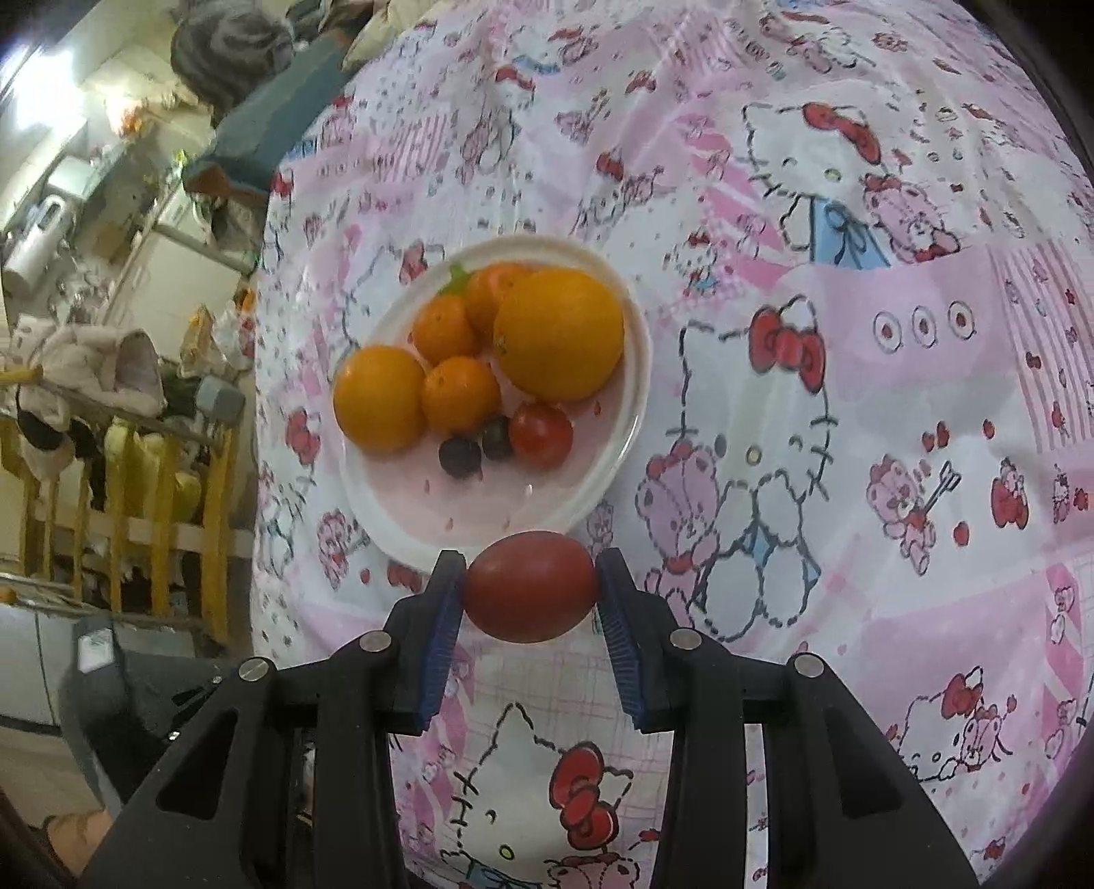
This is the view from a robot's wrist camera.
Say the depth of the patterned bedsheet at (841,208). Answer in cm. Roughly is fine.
13 cm.
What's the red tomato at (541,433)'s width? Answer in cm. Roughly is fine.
3 cm.
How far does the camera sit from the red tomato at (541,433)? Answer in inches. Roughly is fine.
7 in.
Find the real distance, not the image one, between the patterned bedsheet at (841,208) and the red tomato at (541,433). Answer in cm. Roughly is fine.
19 cm.
